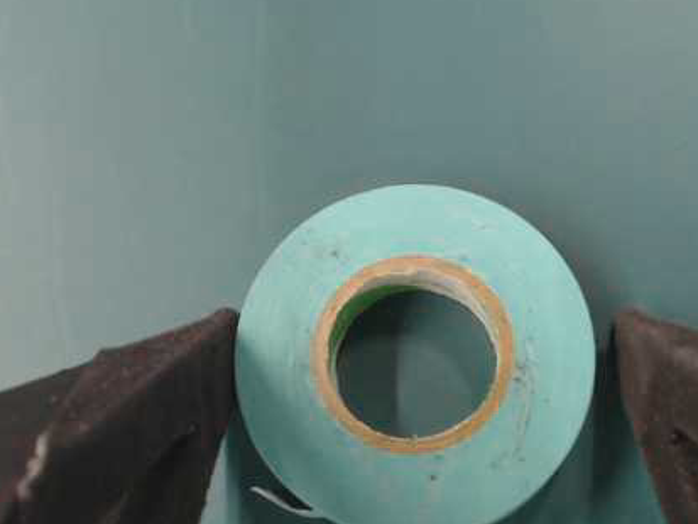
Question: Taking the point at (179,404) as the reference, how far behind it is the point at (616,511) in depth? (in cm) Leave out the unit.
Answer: 2.9

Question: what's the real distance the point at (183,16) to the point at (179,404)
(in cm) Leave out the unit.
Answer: 8.6

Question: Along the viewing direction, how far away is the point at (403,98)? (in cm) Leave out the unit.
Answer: 18.6

